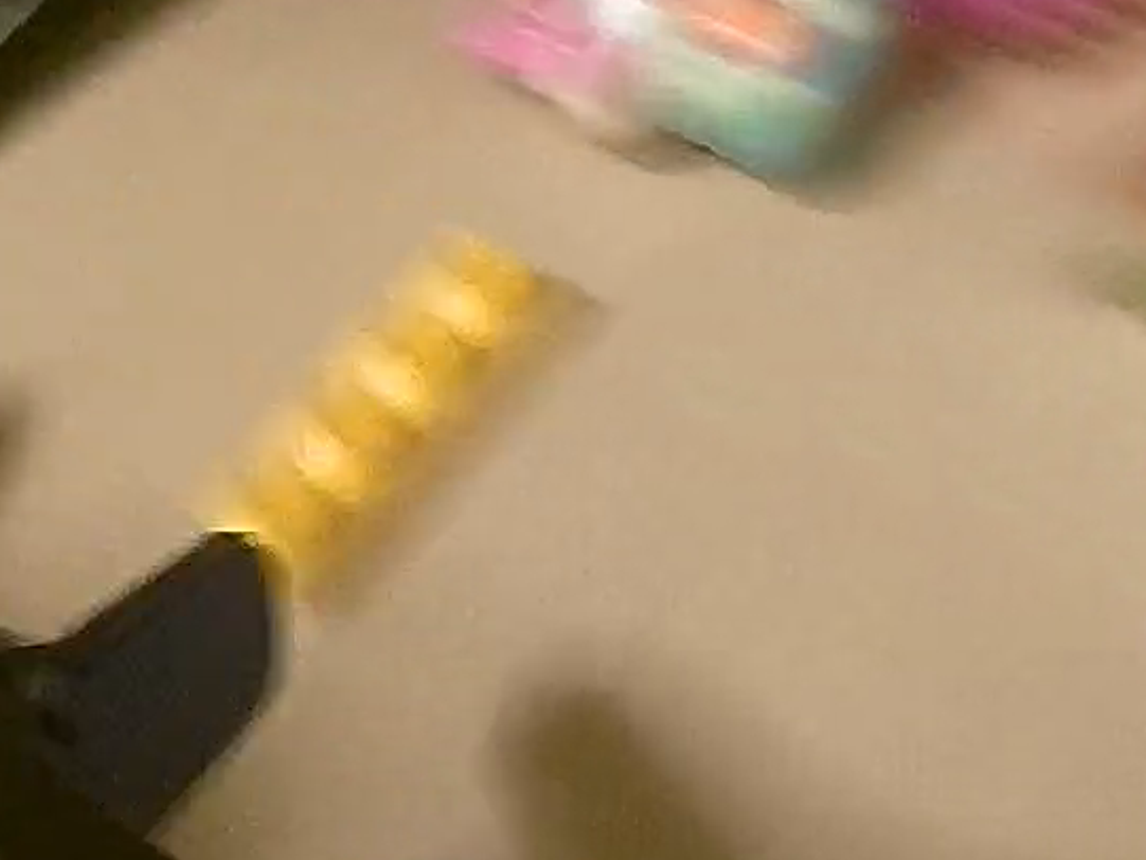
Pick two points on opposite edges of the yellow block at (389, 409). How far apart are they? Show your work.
Actual span ≈ 2.4 cm
Endpoints: (331, 356), (446, 460)
Span in pixels = √((446 - 331)² + (460 - 356)²) = 155 px
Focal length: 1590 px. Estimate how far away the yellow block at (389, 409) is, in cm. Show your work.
Depth = focal length × actual span / span in pixels = 1590 × 2.4 / 155 = 24.6 cm
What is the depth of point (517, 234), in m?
0.266
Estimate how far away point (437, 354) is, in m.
0.233
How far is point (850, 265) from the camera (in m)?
0.251
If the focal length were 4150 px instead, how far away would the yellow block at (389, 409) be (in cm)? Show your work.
Depth = focal length × actual span / span in pixels = 4150 × 2.4 / 155 = 64.3 cm
